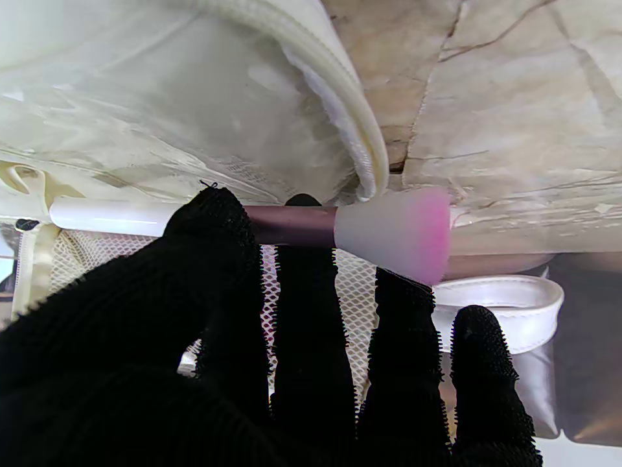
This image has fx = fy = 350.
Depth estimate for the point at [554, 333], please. About 41.5 centimeters.
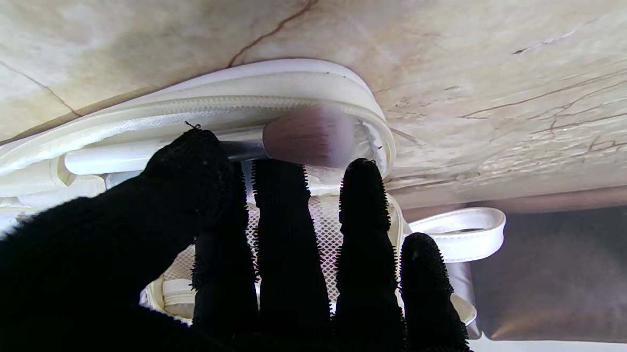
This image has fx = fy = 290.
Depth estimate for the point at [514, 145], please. About 18.9 centimeters.
